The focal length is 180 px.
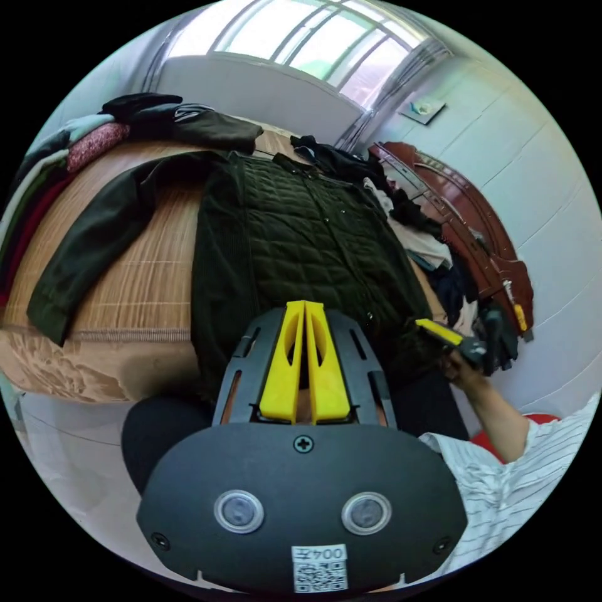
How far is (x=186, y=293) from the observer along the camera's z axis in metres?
0.228

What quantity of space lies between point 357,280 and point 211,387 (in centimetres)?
36.3

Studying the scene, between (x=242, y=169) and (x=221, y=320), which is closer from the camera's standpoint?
(x=221, y=320)

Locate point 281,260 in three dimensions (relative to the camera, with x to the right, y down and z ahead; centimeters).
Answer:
(-4.2, -8.9, 32.8)

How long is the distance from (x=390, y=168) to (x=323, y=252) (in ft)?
6.745

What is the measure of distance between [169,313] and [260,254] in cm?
18.3

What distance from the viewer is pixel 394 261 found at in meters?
0.537

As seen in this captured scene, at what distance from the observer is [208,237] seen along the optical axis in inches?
10.32

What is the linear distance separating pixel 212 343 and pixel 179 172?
0.397 meters

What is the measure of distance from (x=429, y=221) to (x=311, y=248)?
3.509 feet

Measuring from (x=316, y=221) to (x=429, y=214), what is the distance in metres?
1.465

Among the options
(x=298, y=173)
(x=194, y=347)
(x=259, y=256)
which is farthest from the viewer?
(x=298, y=173)

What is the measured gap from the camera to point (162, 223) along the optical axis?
0.251 m

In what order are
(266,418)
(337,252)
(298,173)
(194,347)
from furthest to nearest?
1. (298,173)
2. (337,252)
3. (194,347)
4. (266,418)

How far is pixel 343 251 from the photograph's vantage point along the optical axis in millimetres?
433

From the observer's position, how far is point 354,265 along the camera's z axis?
430mm

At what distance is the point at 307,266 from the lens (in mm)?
353

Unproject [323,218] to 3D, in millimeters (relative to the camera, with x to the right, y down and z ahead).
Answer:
(58, -257, 474)

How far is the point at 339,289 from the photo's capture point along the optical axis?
0.360 metres

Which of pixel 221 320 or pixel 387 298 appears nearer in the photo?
pixel 221 320

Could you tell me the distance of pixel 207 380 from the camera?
216 millimetres

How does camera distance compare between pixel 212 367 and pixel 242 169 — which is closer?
pixel 212 367

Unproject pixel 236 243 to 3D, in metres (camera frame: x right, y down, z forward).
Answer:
(-0.123, -0.115, 0.294)
